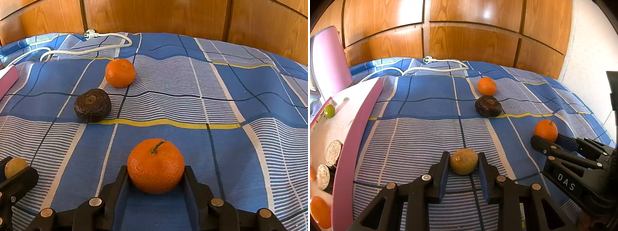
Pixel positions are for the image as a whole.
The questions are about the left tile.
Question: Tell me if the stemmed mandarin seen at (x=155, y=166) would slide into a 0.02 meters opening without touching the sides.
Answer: No.

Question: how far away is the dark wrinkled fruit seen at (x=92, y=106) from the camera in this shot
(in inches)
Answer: 6.0

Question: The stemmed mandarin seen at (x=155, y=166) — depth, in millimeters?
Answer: 96

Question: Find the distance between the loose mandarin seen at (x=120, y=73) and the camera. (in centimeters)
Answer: 19.3

